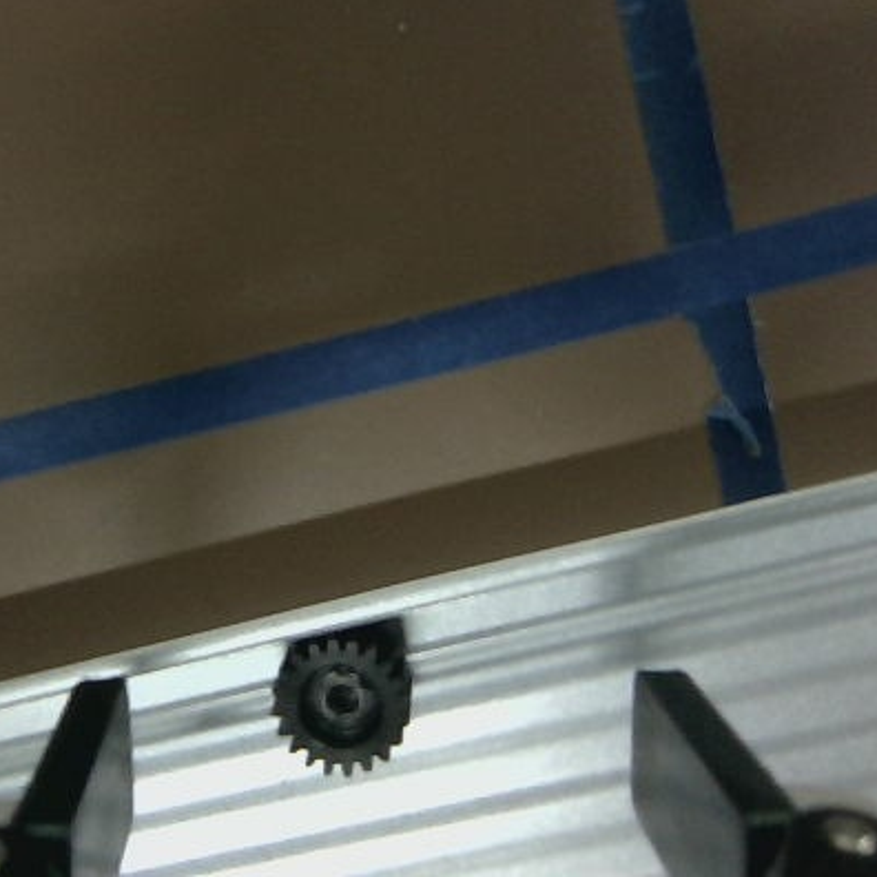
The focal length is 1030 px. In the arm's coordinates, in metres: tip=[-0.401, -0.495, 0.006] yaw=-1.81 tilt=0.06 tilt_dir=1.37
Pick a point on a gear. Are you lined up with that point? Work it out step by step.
Gear: pixel (344, 683)
Where the gripper would land: (377, 716)
Offset right in the image: about -0.006 m
Offset up in the image: about 0.006 m
Image right, in the arm's axes = (cos(yaw), sin(yaw)) = (cos(-1.81), sin(-1.81)) = (-0.237, -0.972)
Image up, in the arm's axes = (-sin(yaw), cos(yaw)) = (0.972, -0.237)
Move = offset right * image right + offset up * image up = -0.006 * (-0.237, -0.972) + 0.006 * (0.972, -0.237) = (0.007, 0.004) m
Goal = tip + move = (-0.401, -0.495) + (0.007, 0.004) = (-0.394, -0.491) m
Distance to move = sqrt(0.007^2 + 0.004^2) = 0.008 m
Lined up (within 0.02 m)? 0.008 < 0.02, so yes
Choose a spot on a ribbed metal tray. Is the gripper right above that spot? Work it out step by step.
Ribbed metal tray: pixel (836, 612)
Where the gripper would land: (377, 716)
Offset right in the image: about 0.072 m
Offset up in the image: about 0.014 m
Image right, in the arm's axes = (cos(yaw), sin(yaw)) = (cos(-1.81), sin(-1.81)) = (-0.237, -0.972)
Image up, in the arm's axes = (-sin(yaw), cos(yaw)) = (0.972, -0.237)
Move = offset right * image right + offset up * image up = 0.072 * (-0.237, -0.972) + 0.014 * (0.972, -0.237) = (-0.003, -0.073) m
Goal = tip + move = (-0.401, -0.495) + (-0.003, -0.073) = (-0.404, -0.568) m
Distance to move = sqrt((-0.003)^2 + (-0.073)^2) = 0.073 m
Lined up (within 0.02 m)? 0.073 >= 0.02, so no
